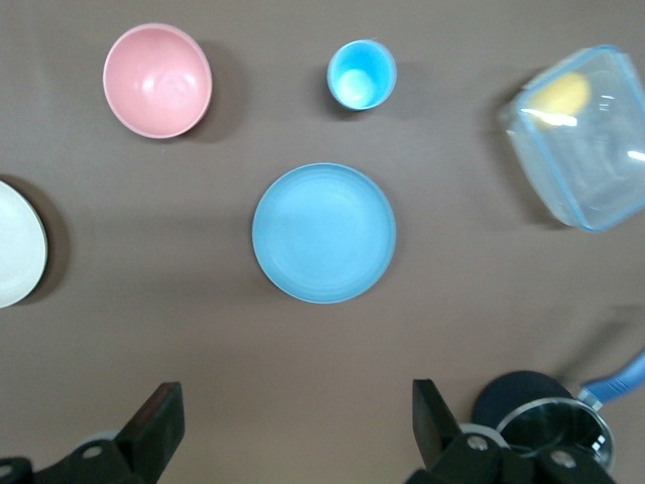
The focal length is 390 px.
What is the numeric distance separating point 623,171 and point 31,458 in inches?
38.85

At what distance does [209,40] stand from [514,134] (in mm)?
427

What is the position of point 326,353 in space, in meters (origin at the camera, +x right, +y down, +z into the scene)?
(0.002, 0.169, 0.602)

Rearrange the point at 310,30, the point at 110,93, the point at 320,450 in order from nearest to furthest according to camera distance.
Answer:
the point at 110,93 < the point at 310,30 < the point at 320,450

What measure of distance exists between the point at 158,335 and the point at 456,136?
530mm

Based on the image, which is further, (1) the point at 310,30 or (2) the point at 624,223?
(2) the point at 624,223

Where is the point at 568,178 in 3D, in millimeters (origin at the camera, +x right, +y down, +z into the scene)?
(323, -86, 513)

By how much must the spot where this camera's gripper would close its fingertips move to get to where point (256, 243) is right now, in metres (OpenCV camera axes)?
(-0.088, -0.060, 0.399)

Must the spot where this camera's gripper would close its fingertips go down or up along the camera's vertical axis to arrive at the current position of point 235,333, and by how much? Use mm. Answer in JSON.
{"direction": "down", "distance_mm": 78}

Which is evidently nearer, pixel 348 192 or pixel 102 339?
pixel 348 192

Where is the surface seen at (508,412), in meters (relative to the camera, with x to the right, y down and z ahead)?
(0.256, 0.236, 0.540)

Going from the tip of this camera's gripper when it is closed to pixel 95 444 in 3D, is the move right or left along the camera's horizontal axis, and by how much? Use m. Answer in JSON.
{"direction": "left", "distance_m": 0.052}

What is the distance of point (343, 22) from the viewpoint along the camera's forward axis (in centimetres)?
51.8

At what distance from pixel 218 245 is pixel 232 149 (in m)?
0.140

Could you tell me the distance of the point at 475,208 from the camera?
0.560m

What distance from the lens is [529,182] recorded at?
1.814ft

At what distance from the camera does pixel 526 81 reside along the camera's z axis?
528 millimetres

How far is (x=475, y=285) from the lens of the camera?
581 mm

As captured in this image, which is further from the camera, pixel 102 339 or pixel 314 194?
pixel 102 339

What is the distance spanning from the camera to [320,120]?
1.776 ft

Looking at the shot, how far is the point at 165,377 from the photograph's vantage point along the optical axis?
611mm

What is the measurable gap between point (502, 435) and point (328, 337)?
0.913ft

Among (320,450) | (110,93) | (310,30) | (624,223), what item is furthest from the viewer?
(320,450)

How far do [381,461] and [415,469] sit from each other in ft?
0.193

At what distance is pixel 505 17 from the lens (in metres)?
0.514

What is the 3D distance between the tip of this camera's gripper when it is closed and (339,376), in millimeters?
470

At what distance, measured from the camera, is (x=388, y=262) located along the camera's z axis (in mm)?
573
